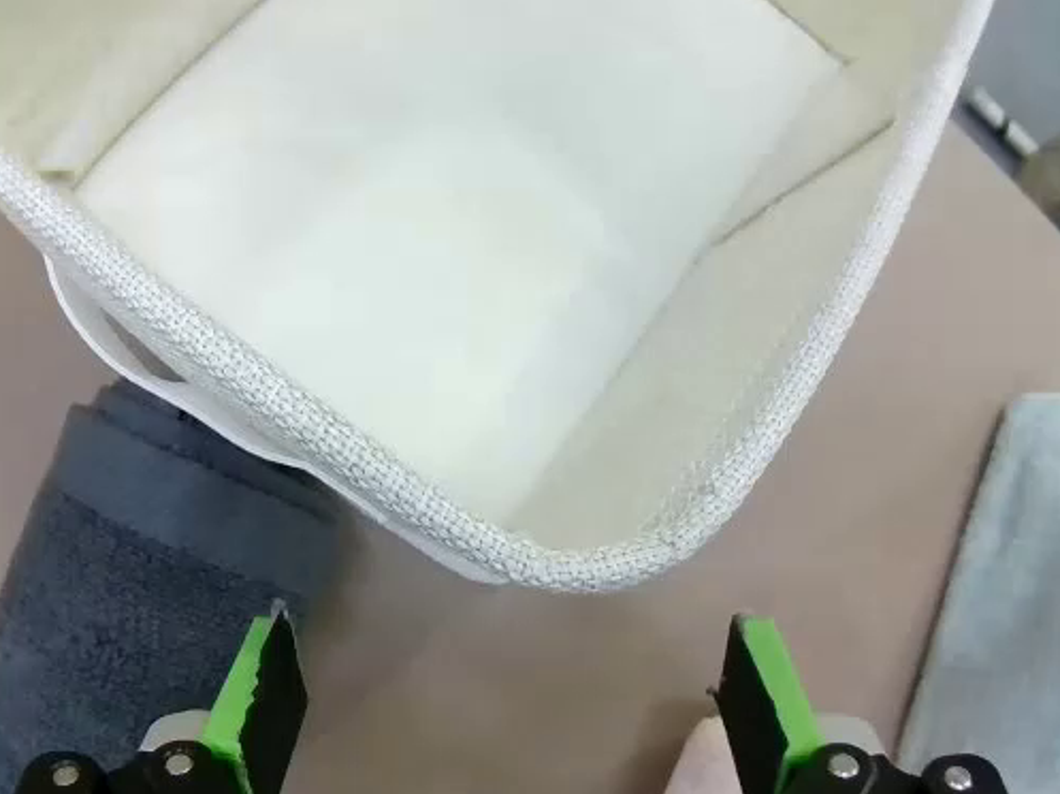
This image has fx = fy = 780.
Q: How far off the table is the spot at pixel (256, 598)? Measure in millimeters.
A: 61 mm
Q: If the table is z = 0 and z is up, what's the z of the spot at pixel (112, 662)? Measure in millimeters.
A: 72 mm
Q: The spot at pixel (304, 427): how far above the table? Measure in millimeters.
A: 138 mm
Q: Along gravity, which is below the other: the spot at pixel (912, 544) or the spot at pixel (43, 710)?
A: the spot at pixel (912, 544)
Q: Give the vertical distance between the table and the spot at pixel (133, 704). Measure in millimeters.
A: 70 mm
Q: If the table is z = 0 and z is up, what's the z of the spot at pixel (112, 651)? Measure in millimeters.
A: 72 mm
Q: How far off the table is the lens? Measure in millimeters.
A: 252 mm
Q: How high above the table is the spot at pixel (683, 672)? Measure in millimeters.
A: 0 mm
